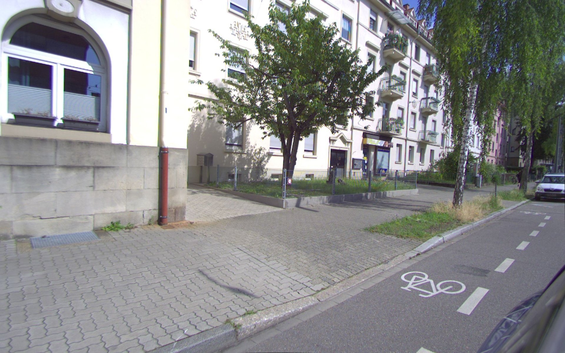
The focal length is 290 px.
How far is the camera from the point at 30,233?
4626 millimetres

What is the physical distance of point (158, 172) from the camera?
5950 mm

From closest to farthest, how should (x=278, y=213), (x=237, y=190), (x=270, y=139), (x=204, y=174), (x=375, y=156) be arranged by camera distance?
1. (x=278, y=213)
2. (x=237, y=190)
3. (x=204, y=174)
4. (x=270, y=139)
5. (x=375, y=156)

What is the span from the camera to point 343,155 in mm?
21417

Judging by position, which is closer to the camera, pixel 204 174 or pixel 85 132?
pixel 85 132

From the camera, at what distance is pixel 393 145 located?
25034mm

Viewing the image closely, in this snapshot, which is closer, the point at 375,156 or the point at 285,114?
the point at 285,114

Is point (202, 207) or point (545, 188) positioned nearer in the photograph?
point (202, 207)

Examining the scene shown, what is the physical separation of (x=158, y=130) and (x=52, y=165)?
1874 millimetres

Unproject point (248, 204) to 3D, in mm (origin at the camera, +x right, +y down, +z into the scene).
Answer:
(-897, 905, 8777)

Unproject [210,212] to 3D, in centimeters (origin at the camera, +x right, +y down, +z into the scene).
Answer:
(-174, 97, 743)

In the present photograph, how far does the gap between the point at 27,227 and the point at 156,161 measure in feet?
7.37

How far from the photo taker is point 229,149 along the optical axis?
14248 mm

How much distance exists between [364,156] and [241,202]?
54.1 ft

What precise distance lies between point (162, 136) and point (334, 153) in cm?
1593

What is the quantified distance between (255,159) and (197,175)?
341cm

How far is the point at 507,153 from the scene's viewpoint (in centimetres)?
6068

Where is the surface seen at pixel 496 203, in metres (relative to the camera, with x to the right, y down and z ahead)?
(8.95, 1.21, 12.01)

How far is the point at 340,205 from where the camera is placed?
9676 mm

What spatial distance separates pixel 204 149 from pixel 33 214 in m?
8.92

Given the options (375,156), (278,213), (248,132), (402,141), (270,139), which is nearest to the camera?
(278,213)

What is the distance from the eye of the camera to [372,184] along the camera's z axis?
44.7 ft

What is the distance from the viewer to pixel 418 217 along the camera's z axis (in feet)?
27.2
